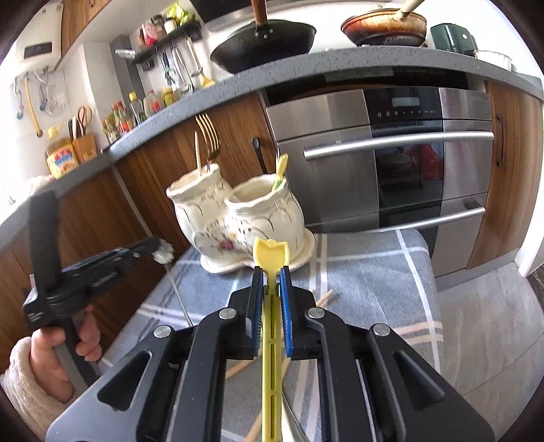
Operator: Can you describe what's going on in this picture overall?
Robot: This is a kitchen scene with patterned cream ceramic holders standing on a checked cloth, and pans resting on a grey counter above. Black gripper-like arms reach in from the bottom around a long yellow utensil, while a hand at the left holds a black device. Stainless steel appliances and wooden panels fill the background.
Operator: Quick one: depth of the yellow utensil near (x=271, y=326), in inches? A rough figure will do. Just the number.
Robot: 4
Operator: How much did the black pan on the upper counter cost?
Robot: Can't tell from the photo.
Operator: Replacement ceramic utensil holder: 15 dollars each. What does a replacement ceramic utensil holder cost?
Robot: It costs 15 dollars.
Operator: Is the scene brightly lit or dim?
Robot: Brightly lit.
